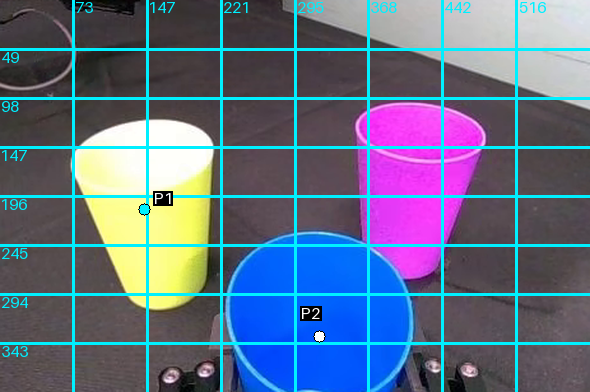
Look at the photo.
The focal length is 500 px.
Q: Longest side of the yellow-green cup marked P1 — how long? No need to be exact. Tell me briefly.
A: Best guess, 9 centimetres.
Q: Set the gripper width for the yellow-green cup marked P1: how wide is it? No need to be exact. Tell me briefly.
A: Somewhere near 5 centimetres.
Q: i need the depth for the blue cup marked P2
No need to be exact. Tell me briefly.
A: Around 19 centimetres.
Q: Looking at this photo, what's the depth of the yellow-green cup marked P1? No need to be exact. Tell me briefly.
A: Looks like 21 centimetres.
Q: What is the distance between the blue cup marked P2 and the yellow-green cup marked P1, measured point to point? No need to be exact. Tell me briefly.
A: My estimate is 9 centimetres.
